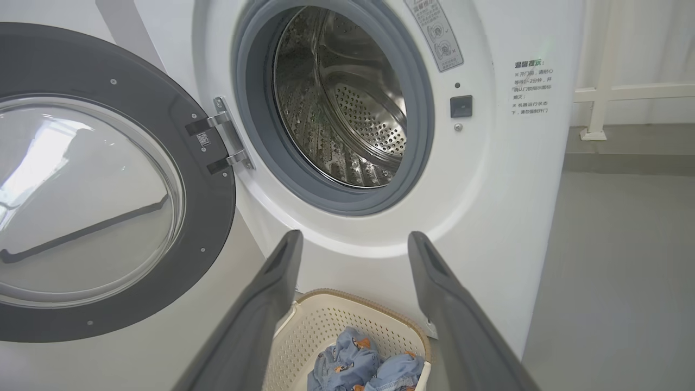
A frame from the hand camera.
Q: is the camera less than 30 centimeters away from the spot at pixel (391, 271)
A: no
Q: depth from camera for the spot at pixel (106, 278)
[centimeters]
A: 43.8 centimeters
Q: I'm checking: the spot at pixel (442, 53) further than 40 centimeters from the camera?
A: no
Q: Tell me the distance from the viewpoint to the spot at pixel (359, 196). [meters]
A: 0.479 meters
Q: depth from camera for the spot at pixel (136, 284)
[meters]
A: 0.454 meters
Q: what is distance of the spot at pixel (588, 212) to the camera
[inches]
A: 28.9 inches
